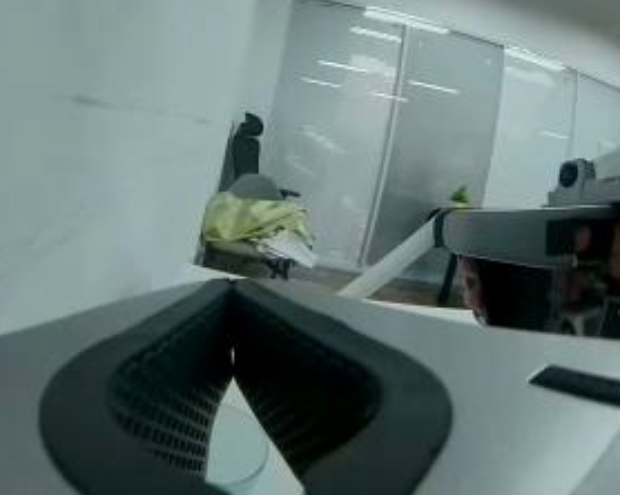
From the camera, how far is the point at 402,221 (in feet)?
10.97

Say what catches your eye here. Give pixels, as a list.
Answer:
- straw (389, 259)

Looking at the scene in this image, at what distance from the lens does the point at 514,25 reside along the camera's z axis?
2901mm

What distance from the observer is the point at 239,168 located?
2480 mm

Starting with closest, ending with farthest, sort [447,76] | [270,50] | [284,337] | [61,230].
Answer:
1. [284,337]
2. [61,230]
3. [270,50]
4. [447,76]

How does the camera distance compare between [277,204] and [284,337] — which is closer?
[284,337]

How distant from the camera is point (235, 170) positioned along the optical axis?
2.45 m

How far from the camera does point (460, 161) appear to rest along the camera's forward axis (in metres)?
3.26

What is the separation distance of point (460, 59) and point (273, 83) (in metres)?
1.89

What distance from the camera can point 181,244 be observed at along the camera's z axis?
1.22 m

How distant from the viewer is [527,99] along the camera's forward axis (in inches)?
126.08

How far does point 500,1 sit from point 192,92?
12.140 ft

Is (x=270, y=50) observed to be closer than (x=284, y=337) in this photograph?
No

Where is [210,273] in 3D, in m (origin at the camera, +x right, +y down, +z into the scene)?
(-0.200, 0.059, 0.699)

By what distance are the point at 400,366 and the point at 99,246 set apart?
47.7 centimetres

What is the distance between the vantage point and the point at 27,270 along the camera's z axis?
265 mm

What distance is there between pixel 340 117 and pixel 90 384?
3.09 metres

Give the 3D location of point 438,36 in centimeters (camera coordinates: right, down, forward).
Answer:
(134.4, -189.0, 281.3)
